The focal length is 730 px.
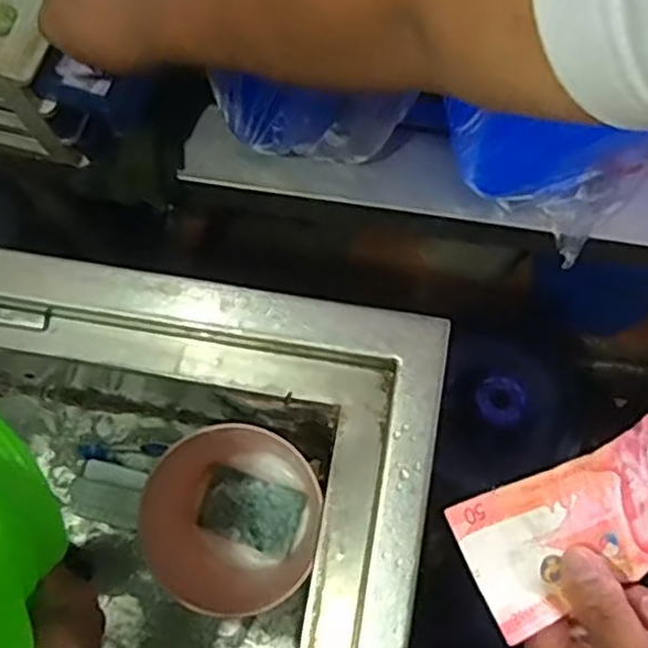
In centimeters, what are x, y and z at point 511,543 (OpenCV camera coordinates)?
(9.1, 10.6, 35.2)

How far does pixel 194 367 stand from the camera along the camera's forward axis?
399 millimetres

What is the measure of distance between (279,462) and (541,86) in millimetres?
543

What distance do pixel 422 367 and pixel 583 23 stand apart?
20.1cm

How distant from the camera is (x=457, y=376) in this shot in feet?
2.822

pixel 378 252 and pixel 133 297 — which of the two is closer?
pixel 133 297

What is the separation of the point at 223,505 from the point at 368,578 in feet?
1.139

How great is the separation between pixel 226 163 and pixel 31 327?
29.9cm

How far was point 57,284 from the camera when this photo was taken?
387 mm

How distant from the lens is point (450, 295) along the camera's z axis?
1.232 meters

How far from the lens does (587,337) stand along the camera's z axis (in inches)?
48.09

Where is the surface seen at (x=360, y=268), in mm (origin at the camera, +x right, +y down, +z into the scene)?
(61, -91, 1214)

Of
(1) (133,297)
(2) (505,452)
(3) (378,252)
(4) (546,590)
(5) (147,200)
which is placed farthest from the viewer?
(3) (378,252)

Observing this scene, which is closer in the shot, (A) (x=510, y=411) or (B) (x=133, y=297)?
(B) (x=133, y=297)

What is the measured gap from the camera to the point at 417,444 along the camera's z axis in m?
0.366

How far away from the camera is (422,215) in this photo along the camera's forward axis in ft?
2.131

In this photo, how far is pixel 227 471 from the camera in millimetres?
696

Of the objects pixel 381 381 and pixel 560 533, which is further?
pixel 381 381

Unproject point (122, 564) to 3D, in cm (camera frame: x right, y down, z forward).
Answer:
(-20.6, 24.7, 74.1)

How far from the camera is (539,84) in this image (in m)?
0.231

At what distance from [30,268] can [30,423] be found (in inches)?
16.87

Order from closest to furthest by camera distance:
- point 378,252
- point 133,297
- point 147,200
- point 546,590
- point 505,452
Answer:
point 546,590, point 133,297, point 147,200, point 505,452, point 378,252

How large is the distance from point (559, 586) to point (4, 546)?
27.0 cm
